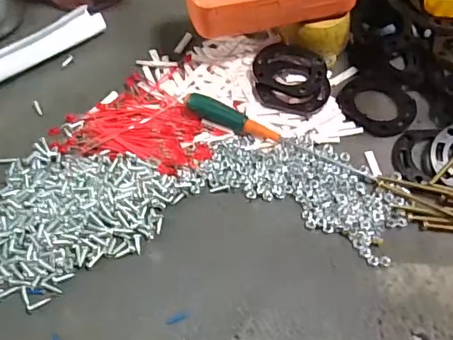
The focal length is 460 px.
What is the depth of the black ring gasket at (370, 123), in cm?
35.9
